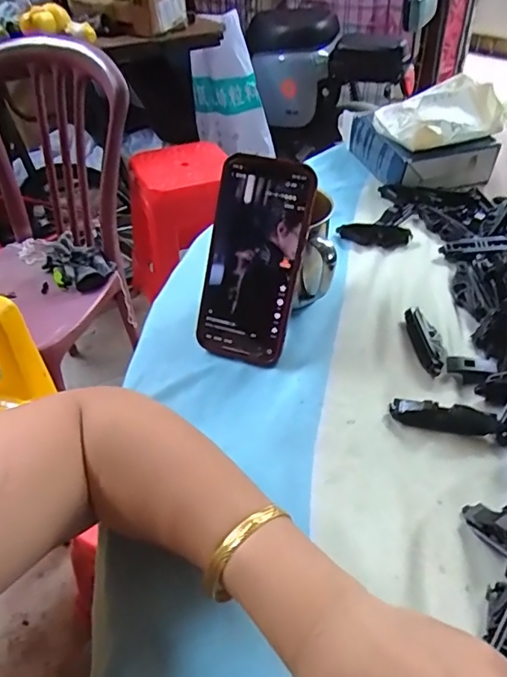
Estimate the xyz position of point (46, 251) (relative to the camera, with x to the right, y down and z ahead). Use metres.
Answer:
(-0.528, -0.218, 1.340)

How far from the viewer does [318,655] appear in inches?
7.89

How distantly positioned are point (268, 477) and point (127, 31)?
1.715m

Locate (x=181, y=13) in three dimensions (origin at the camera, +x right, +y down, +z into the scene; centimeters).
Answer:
(-22.7, -102.8, 170.7)

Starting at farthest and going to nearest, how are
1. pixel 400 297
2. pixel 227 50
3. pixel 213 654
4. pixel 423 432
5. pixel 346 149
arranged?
pixel 227 50, pixel 346 149, pixel 400 297, pixel 423 432, pixel 213 654

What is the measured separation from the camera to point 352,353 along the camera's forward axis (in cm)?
43.8

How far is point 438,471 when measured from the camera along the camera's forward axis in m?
0.350

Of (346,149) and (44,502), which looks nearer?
(44,502)

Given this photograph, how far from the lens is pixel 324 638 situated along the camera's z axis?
0.204 meters

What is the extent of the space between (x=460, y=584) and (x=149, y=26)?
1.808m

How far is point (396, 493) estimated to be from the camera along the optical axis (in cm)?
33.6

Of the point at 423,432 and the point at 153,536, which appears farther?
the point at 423,432

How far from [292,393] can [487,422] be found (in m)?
0.147

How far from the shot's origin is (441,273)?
53.1 cm

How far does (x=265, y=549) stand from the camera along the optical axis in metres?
0.238

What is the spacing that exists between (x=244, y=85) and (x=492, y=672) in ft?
7.032

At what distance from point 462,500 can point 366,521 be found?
0.070 m

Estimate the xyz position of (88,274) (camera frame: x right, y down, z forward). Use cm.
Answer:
(-38.6, -14.6, 122.3)

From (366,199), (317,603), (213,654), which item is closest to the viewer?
(317,603)

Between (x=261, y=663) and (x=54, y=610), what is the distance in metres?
0.993

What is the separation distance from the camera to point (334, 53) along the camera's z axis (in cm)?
221.4

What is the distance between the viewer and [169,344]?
46.5 centimetres

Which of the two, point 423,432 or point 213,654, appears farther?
point 423,432
